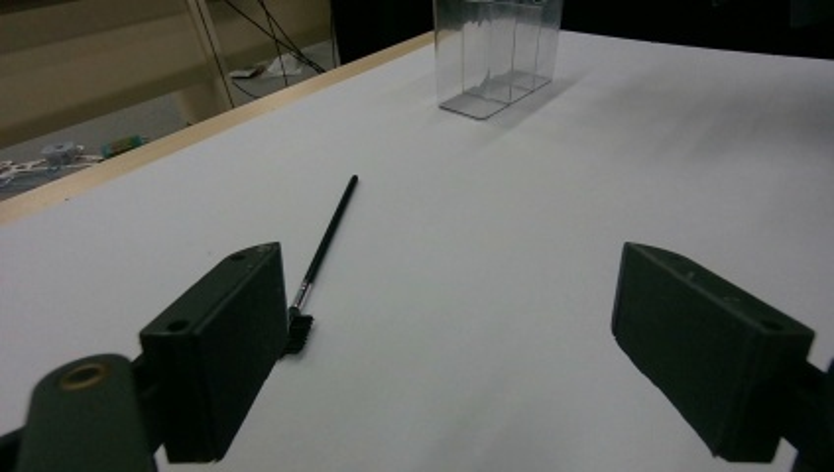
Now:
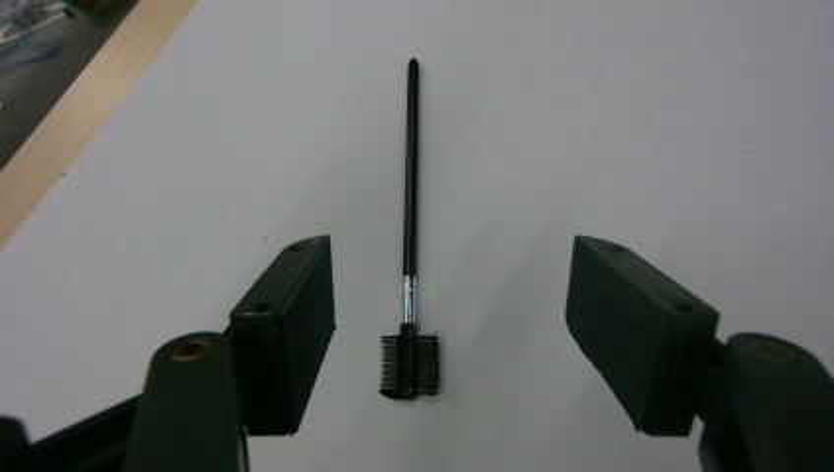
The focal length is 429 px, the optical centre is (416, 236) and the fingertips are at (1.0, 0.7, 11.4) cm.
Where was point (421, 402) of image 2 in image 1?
[285, 361]
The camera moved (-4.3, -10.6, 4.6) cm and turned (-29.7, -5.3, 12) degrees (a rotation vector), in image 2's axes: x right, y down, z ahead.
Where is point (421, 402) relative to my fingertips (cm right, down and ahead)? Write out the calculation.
Same point in image 1: (285, 361)
Lens distortion: small
Without the rotation = (285, 361) rotated by (29.7, 5.3, -12) degrees = (335, 154)
Shift in y = 154 − 402 = -248 px
Pixels from centre = 154 − 236 = -82 px
Depth = (focal length × move down − pixels from centre × move ahead) / shift = (429 × (-10.6) − (-82) × 4.6) / (-248) = (-4547.4 − (-377.2)) / (-248) = -4170.2 / (-248) = 16.8 cm
Right of the camera = (x − centre x) × depth / focal length = (421 − 416) × 16.8 / 429 = 0.2 cm
Down from the camera = (y − centre y) × depth / focal length = (402 − 236) × 16.8 / 429 = 6.5 cm
Offset = (right, down, depth) − fingertips = (0.2, 6.5, 16.8) − (1.0, 0.7, 11.4) = (-0.8, 5.8, 5.4) cm
Between the fingers? no
